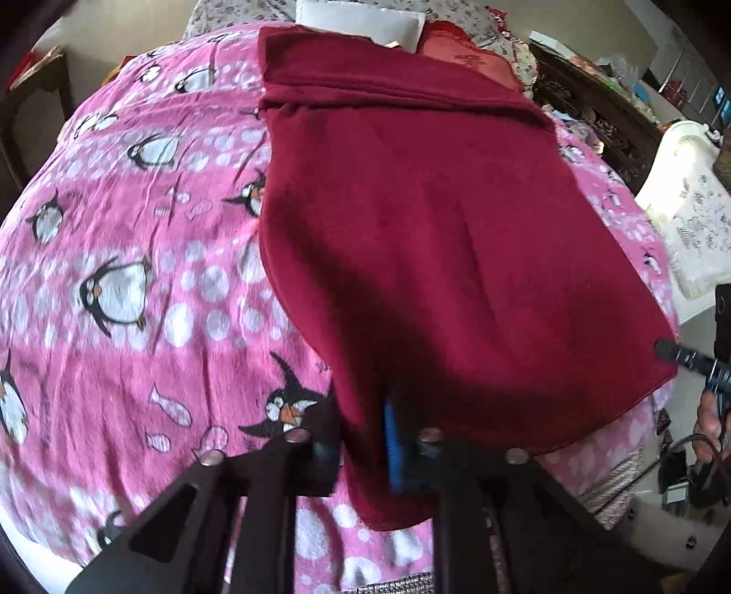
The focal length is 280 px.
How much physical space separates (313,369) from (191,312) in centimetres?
7.4

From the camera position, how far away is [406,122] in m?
0.218

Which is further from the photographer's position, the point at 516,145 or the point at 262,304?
the point at 516,145

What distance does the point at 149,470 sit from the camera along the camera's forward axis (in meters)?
0.093

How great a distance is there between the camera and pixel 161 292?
0.133 metres

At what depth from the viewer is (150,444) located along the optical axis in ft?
0.323

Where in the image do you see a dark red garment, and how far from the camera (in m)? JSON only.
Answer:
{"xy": [411, 219], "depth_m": 0.167}

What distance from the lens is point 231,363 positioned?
0.421ft

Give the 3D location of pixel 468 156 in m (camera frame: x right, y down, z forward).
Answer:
(0.091, -0.131, 0.207)

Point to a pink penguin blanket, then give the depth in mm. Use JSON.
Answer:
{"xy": [136, 238], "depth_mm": 137}

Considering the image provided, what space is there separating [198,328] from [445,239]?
150mm

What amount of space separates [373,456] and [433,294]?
88 mm

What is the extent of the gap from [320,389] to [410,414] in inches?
2.23

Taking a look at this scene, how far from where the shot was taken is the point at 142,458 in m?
0.094

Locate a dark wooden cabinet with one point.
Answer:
[594,109]

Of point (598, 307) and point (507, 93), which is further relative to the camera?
point (507, 93)

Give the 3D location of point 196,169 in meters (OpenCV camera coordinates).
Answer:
(-0.129, -0.107, 0.172)

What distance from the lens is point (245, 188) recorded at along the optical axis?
17.5cm

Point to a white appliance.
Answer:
(685, 205)

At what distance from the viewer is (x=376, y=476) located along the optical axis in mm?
97

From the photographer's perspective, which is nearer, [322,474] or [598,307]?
[322,474]
